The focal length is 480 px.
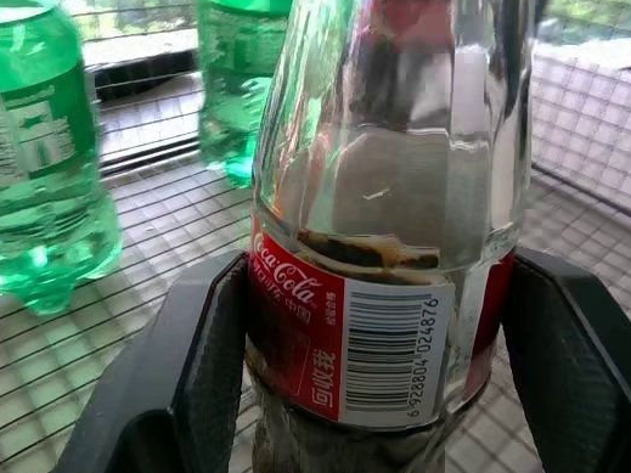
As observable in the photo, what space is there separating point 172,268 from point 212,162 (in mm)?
68

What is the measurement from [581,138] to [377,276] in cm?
37.7

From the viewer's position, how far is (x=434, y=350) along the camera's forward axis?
0.07m

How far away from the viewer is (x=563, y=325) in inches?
2.74

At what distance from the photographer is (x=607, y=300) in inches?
2.75

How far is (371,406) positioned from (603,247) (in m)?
0.25

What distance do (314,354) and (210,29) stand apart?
0.19 metres

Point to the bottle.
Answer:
(389, 218)

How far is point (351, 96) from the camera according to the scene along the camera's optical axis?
6.8cm

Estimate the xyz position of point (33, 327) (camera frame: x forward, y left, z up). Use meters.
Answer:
(0.198, 0.115, -0.037)

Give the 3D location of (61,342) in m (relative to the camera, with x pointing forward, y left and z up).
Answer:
(0.194, 0.102, -0.043)

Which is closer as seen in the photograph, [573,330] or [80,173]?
[573,330]

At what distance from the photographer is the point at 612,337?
64 millimetres

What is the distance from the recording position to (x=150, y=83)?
1.151ft

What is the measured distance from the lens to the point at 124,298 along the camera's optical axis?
0.710ft

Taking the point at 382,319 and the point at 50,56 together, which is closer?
the point at 382,319

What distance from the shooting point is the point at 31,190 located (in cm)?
16.0

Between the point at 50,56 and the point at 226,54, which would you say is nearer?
the point at 50,56
